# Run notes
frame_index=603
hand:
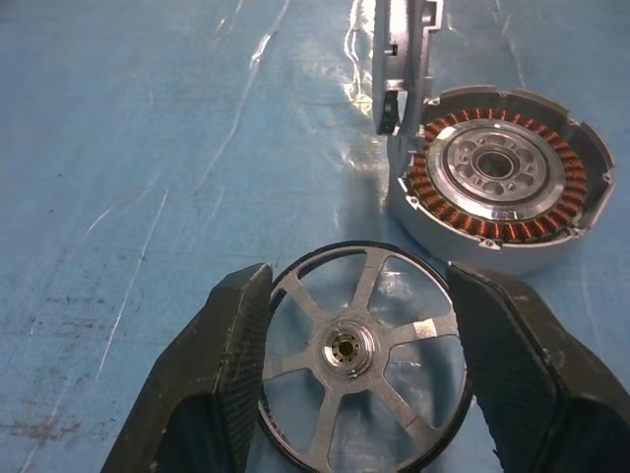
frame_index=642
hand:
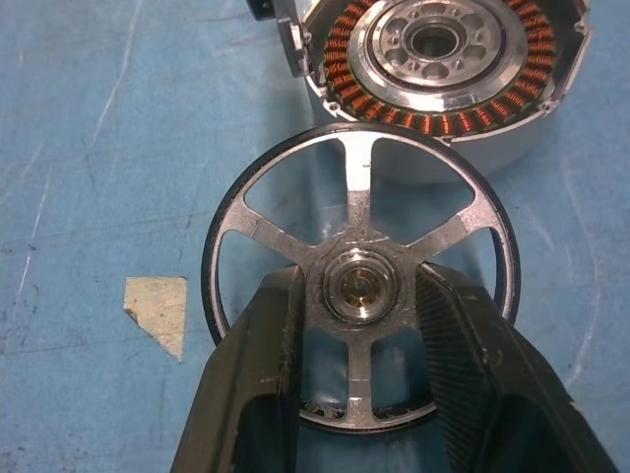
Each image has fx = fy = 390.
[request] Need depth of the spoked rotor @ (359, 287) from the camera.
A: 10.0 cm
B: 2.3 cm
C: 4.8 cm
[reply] A: 10.0 cm
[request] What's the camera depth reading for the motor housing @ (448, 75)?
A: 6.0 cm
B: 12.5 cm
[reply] B: 12.5 cm
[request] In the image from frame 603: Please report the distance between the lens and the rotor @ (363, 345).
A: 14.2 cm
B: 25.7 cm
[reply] A: 14.2 cm
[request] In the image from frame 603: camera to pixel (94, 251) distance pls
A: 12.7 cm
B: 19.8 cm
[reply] B: 19.8 cm
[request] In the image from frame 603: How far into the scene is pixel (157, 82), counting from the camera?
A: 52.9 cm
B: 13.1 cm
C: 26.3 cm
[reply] C: 26.3 cm
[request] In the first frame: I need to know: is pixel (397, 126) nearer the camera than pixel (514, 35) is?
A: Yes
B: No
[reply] A: Yes
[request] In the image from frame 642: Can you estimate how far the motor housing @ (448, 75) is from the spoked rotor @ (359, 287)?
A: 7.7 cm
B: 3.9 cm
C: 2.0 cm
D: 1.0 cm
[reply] A: 7.7 cm
